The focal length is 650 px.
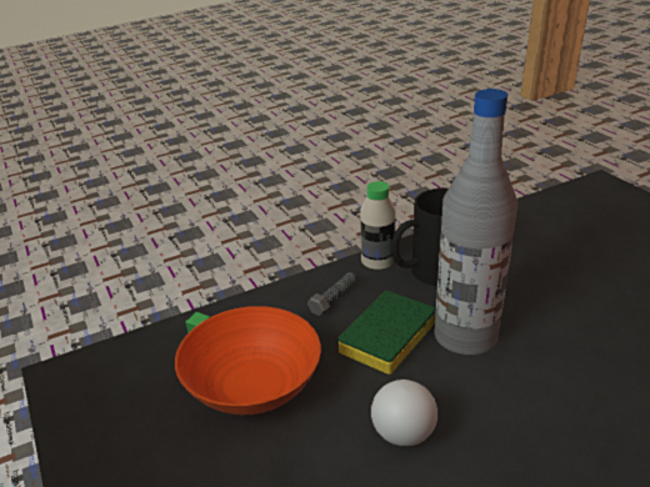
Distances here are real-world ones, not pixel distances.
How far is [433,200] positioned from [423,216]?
2.49 inches

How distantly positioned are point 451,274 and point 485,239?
0.06m

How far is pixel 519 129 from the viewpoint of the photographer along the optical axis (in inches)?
109.12

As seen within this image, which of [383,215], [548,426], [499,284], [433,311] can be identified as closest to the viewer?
[548,426]

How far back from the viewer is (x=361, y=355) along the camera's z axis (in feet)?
2.49

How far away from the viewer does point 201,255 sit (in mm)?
2105

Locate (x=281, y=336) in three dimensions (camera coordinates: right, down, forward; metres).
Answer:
(-0.052, 0.113, 0.775)

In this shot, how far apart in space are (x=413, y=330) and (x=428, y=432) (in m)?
0.16

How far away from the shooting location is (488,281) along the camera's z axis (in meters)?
0.71

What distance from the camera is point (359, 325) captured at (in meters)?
0.79

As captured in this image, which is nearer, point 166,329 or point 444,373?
point 444,373

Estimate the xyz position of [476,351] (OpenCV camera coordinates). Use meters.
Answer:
(0.179, 0.128, 0.769)

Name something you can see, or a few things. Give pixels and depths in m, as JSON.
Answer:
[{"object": "bolt", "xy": [330, 295], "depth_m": 0.853}, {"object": "bottle", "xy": [476, 236], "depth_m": 0.683}, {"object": "sponge", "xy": [386, 331], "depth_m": 0.775}, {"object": "bowl", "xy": [248, 359], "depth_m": 0.774}]

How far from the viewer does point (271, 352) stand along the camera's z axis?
77.5cm

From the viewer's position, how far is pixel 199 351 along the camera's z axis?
752 millimetres

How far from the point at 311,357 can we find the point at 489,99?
32.8cm

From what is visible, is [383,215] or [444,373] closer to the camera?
[444,373]

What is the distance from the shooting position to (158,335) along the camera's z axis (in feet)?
2.72
